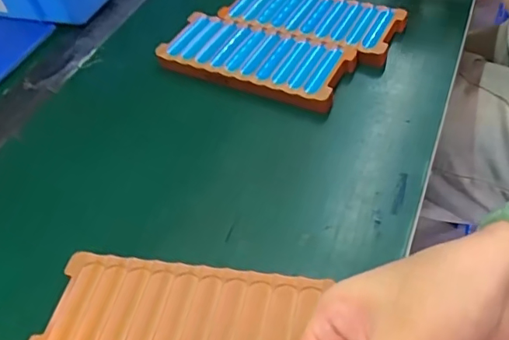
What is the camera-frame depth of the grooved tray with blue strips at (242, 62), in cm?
47.6
